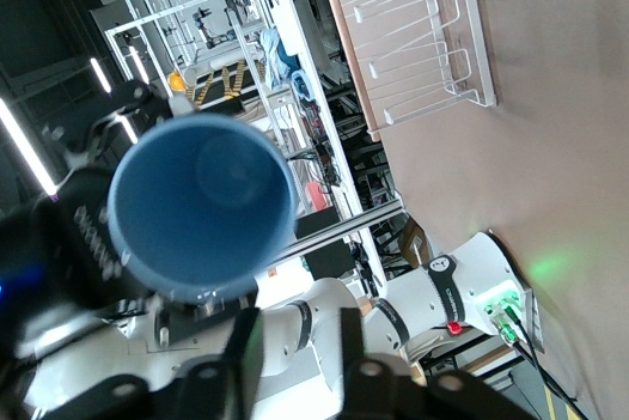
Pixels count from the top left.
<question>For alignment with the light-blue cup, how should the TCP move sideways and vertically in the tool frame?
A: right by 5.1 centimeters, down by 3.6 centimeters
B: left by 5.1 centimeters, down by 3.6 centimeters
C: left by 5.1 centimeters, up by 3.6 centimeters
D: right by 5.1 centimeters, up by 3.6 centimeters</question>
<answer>C</answer>
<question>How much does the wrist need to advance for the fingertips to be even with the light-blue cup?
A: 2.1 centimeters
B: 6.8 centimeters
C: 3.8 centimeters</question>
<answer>B</answer>
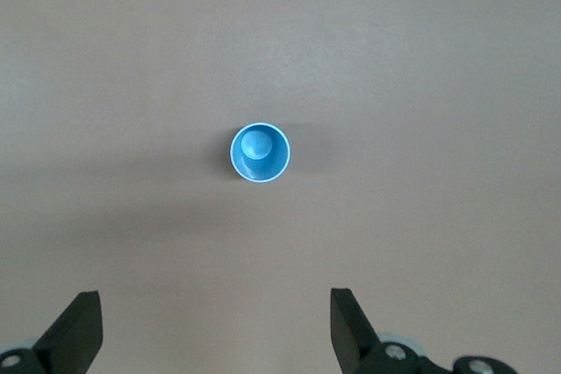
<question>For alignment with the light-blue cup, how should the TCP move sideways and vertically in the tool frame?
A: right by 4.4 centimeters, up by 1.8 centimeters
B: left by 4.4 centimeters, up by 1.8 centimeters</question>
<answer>A</answer>
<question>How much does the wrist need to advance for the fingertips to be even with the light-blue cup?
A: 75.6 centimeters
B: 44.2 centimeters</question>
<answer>B</answer>
